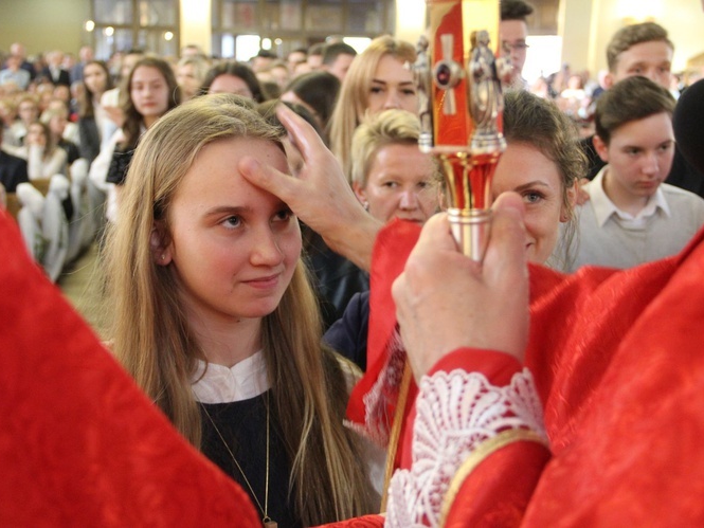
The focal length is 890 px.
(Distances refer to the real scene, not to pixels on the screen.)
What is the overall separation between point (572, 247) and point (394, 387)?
1.57 m

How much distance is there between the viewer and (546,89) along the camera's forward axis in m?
9.28

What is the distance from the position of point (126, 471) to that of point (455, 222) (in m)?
0.36

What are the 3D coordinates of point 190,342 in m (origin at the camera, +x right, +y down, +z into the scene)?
(-0.28, 0.13, 1.53)

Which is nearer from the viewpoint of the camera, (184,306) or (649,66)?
(184,306)

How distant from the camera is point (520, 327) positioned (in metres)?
0.80

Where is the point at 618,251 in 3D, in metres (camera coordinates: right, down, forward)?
(0.81, -0.04, 2.69)

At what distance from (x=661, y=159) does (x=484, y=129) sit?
218 centimetres

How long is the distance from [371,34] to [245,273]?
59.6 feet

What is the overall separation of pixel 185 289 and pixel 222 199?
0.63ft

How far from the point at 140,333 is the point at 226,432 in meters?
0.22

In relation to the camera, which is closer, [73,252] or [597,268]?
[597,268]

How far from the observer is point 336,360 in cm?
173

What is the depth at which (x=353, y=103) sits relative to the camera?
134 inches

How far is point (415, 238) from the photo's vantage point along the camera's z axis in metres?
1.07

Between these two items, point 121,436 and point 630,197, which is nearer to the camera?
point 121,436

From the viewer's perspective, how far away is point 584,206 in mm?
2808

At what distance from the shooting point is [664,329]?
670mm

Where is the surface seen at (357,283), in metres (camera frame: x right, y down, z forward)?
(0.02, 0.06, 2.63)

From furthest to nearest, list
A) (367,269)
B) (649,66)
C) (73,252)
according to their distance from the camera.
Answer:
(73,252)
(649,66)
(367,269)

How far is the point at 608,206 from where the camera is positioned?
9.04 ft

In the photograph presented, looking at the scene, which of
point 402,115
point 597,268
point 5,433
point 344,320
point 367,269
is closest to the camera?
point 5,433

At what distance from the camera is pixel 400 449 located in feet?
3.36
